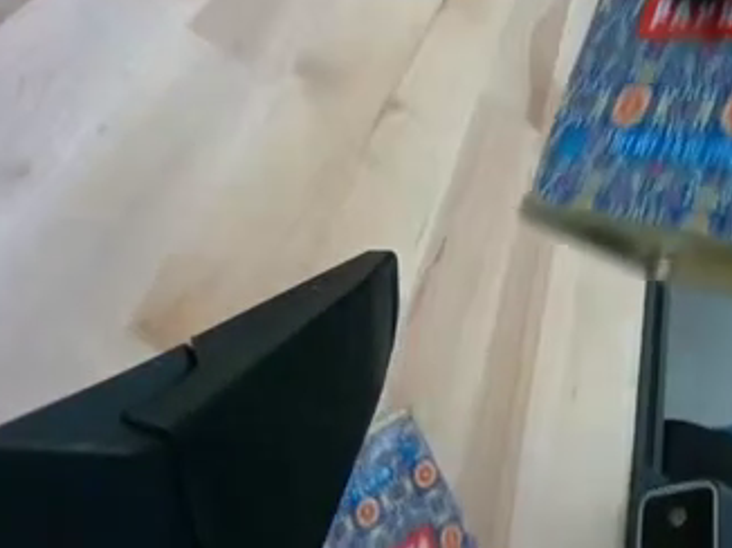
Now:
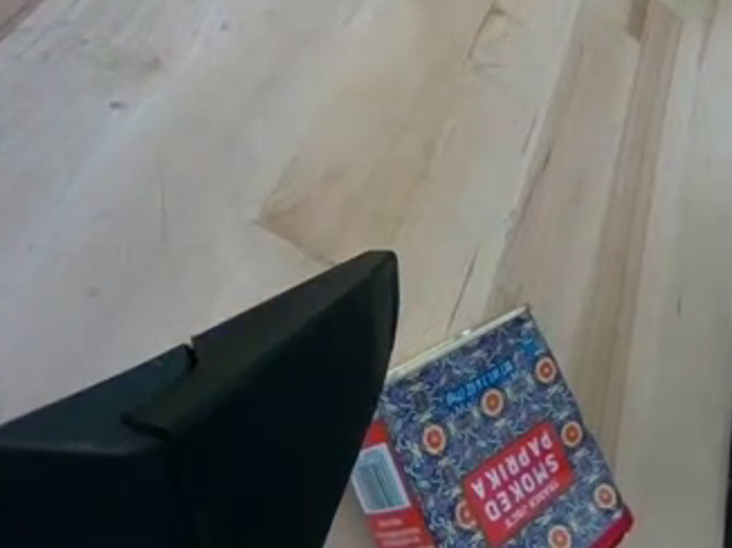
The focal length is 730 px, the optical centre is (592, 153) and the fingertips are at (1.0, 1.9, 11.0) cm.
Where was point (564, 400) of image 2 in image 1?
[444, 504]
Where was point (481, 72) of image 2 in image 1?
[375, 165]
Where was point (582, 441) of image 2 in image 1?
[462, 544]
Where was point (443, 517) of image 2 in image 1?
out of view
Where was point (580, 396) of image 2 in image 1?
[462, 497]
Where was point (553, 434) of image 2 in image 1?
[432, 539]
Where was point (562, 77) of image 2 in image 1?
[459, 167]
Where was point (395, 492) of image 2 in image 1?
out of view
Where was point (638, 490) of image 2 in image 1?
out of view
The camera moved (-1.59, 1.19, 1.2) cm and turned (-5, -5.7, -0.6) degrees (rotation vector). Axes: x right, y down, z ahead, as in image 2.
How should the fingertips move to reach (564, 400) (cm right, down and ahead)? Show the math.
Match in image 1: (444, 504)
Lens distortion: small
Corrected for the turn = (444, 504) rotated by (5, 5.7, 0.6) degrees = (519, 423)
Disparity in x = 519 - 564 = -45 px
Pixels from centre = 519 - 592 = -73 px
Depth = (focal length * move right - pixels from centre * move ahead) / disparity = (730 * (-1.59) - (-73) * 1.2) / (-45) = (-1160.7 - (-87.6)) / (-45) = -1073.1 / (-45) = 23.8 cm
Right of the camera = (x - centre x) * depth / focal length = (564 - 592) * 23.8 / 730 = -0.9 cm
Down from the camera = (y - centre y) * depth / focal length = (400 - 153) * 23.8 / 730 = 8.1 cm
Offset = (right, down, depth) - fingertips = (-0.9, 8.1, 23.8) - (1.0, 1.9, 11.0) = (-1.9, 6.2, 12.8) cm
If I closed now, would that point be between the fingertips? no
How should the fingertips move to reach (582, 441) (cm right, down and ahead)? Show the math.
Match in image 1: (462, 544)
Lens distortion: small
Corrected for the turn = (462, 544) rotated by (5, 5.7, 0.6) degrees = (536, 460)
Disparity in x = 536 - 582 = -46 px
Pixels from centre = 536 - 592 = -56 px
Depth = (focal length * move right - pixels from centre * move ahead) / disparity = (730 * (-1.59) - (-56) * 1.2) / (-46) = (-1160.7 - (-67.2)) / (-46) = -1093.5 / (-46) = 23.8 cm
Right of the camera = (x - centre x) * depth / focal length = (582 - 592) * 23.8 / 730 = -0.3 cm
Down from the camera = (y - centre y) * depth / focal length = (441 - 153) * 23.8 / 730 = 9.4 cm
Offset = (right, down, depth) - fingertips = (-0.3, 9.4, 23.8) - (1.0, 1.9, 11.0) = (-1.3, 7.5, 12.8) cm
If I closed now, would that point be between the fingertips? no
